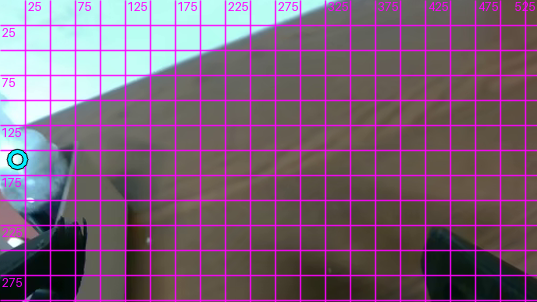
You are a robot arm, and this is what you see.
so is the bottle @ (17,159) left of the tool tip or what yes
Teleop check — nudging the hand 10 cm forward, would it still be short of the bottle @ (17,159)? yes
